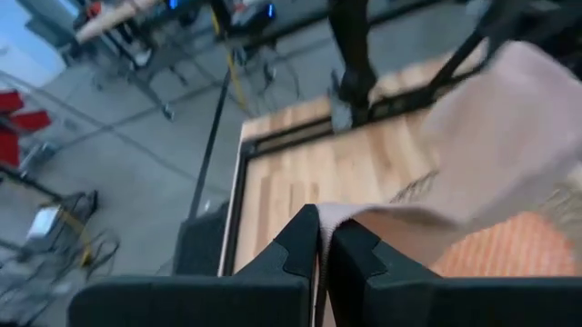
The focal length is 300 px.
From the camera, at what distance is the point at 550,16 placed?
9.03 inches

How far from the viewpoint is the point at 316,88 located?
7.948ft

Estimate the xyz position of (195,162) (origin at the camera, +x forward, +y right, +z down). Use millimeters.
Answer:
(2445, -808, -34)

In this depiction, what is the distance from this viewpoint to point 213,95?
3013 mm

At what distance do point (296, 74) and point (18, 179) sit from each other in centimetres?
268.5

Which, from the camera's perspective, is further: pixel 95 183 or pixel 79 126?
pixel 79 126

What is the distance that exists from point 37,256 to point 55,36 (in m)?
3.21

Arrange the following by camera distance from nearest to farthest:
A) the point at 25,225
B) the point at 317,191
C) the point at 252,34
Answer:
the point at 317,191, the point at 252,34, the point at 25,225

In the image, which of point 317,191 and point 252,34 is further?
point 252,34

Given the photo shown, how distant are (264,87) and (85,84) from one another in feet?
11.60

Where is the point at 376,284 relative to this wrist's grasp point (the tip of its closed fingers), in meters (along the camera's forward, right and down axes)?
(-0.054, 0.006, 0.003)

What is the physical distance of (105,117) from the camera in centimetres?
363.8

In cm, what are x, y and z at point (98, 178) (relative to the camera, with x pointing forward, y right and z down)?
(291.0, -194.0, 12.2)

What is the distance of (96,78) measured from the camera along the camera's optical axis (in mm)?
4333

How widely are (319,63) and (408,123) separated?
206.6cm

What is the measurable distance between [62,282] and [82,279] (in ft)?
0.70

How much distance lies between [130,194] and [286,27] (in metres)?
2.22

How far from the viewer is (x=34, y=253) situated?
2347 mm

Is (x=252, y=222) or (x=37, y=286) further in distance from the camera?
(x=37, y=286)

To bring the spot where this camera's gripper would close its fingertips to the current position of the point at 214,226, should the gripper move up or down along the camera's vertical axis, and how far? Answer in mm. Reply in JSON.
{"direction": "down", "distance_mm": 202}

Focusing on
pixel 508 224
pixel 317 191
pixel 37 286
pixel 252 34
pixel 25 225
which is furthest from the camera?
pixel 25 225

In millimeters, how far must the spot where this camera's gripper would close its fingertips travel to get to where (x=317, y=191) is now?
622

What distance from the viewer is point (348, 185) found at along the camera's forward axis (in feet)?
2.30

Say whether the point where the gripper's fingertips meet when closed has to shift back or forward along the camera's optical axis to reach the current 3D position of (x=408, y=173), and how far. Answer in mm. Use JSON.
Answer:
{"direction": "forward", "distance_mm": 547}

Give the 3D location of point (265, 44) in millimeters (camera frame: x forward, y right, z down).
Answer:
(982, -94, -410)

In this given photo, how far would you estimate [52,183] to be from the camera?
3203 millimetres

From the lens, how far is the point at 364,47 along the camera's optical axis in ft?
2.01
